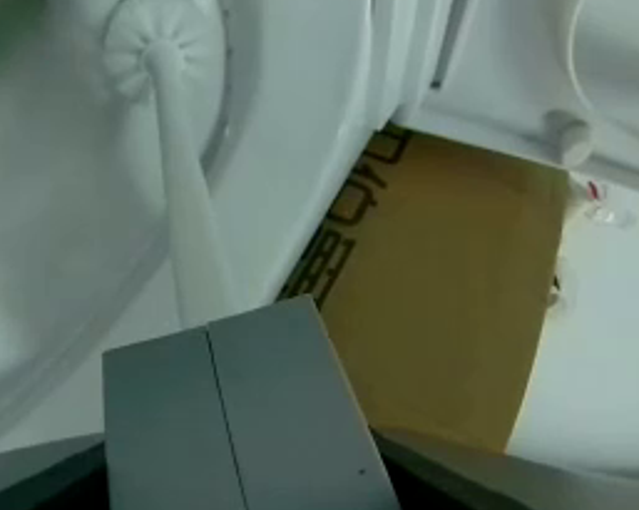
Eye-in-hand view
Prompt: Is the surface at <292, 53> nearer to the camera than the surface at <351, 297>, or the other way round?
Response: surface at <292, 53>

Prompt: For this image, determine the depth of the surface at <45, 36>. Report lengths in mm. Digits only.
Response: 243

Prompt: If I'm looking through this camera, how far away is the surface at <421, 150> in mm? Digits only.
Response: 422

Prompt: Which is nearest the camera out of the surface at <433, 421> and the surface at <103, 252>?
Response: surface at <103, 252>

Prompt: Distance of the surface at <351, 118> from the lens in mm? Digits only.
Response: 289

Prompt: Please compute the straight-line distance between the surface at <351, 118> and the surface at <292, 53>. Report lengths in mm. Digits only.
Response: 68

